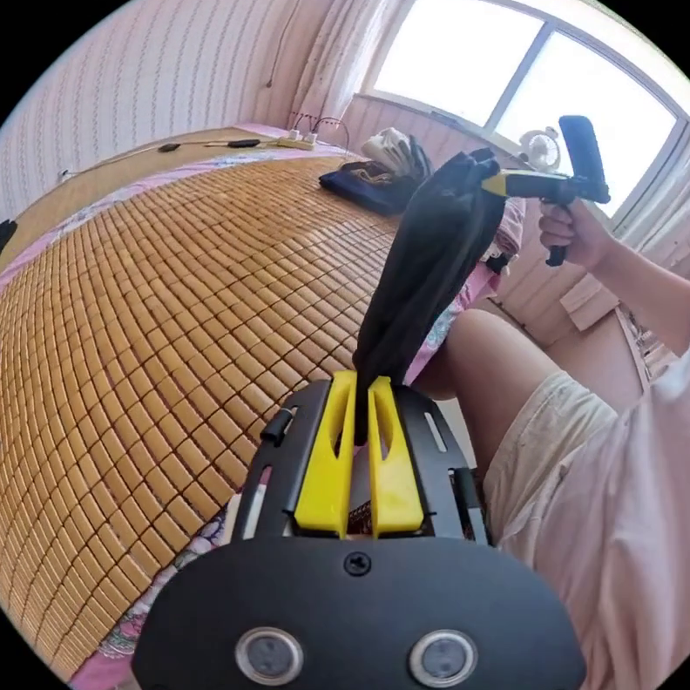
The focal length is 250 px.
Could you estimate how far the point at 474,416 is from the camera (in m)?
0.378

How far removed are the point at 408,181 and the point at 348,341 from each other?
1.970ft

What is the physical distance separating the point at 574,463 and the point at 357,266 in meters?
0.509

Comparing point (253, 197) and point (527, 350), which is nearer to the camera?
point (527, 350)

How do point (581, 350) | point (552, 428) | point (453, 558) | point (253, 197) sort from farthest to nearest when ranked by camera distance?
1. point (581, 350)
2. point (253, 197)
3. point (552, 428)
4. point (453, 558)

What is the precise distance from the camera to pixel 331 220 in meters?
0.620

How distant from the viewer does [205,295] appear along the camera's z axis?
0.387 m

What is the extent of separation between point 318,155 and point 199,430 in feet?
4.408

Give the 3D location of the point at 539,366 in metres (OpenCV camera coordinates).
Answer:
(0.310, 0.027, 0.315)

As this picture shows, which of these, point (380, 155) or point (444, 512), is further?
point (380, 155)

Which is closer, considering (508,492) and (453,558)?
(453,558)

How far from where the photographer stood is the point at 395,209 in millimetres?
705

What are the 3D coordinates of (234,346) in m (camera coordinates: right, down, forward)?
(-0.161, 0.000, 0.342)

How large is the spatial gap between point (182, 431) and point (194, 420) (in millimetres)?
21

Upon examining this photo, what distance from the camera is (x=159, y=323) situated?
333 mm

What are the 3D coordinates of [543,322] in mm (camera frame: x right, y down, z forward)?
(1520, -212, 1516)

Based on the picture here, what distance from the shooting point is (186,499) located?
0.690 ft

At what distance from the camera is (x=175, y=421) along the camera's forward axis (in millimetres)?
260

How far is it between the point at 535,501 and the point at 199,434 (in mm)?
405

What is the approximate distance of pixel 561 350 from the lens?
136.2 centimetres

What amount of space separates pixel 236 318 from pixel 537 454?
0.476 meters

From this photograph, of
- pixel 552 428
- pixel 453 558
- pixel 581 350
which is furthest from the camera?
pixel 581 350

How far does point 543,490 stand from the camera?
0.186m
